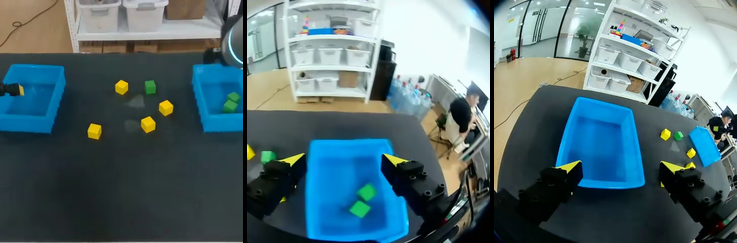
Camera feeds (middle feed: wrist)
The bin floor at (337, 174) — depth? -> 22.2 cm.
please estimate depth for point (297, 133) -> 26.9 cm.
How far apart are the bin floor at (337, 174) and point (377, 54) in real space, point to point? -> 133.2 cm.
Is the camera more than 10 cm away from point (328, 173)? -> Yes.
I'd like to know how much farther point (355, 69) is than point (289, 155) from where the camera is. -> 103.1 cm.
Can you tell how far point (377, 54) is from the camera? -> 114.1 cm.
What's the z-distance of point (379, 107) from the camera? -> 169.1 cm.
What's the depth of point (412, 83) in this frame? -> 177.1 cm.
